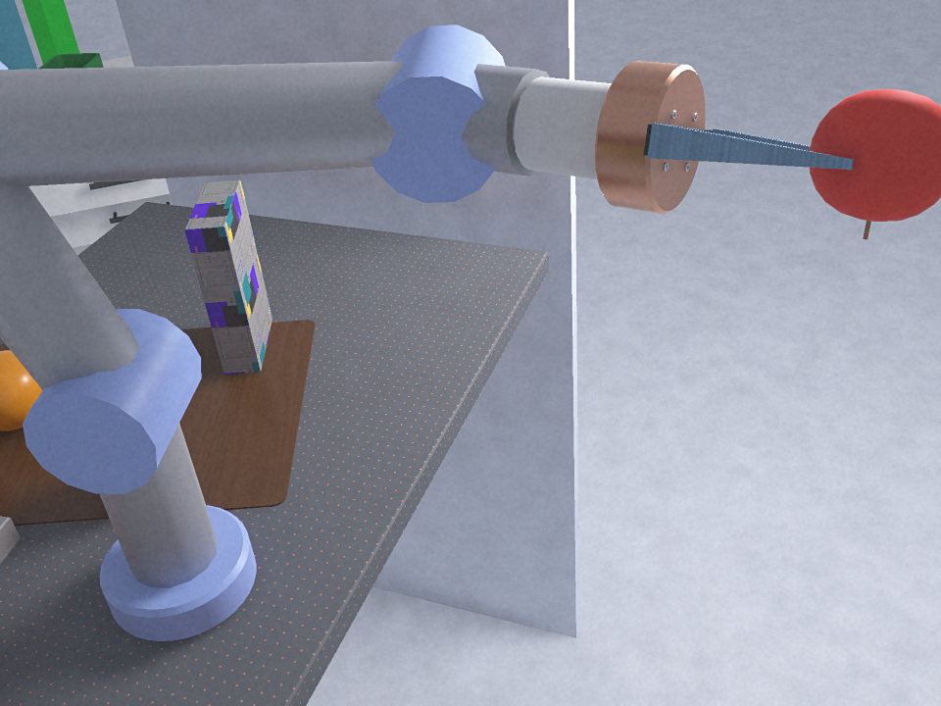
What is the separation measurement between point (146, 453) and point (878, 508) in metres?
1.559

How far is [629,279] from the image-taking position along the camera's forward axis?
251.7 centimetres

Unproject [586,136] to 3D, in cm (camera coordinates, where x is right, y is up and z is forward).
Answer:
(6.7, 12.5, 56.9)

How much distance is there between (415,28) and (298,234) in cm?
28.6

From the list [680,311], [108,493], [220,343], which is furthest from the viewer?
[680,311]

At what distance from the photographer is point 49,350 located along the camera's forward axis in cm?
60.1

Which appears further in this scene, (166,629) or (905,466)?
(905,466)

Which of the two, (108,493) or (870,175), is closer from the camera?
(870,175)

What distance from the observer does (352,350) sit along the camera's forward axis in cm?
101.0

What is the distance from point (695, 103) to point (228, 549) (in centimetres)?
46.6

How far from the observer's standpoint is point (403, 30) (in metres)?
1.112

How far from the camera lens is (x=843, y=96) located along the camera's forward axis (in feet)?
10.951

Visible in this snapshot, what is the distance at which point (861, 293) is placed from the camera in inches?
94.26

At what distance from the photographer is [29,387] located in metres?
0.912

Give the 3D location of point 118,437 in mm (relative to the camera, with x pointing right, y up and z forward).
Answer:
(-221, -53, 619)

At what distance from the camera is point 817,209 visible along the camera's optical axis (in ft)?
8.983

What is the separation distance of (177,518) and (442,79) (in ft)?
1.164
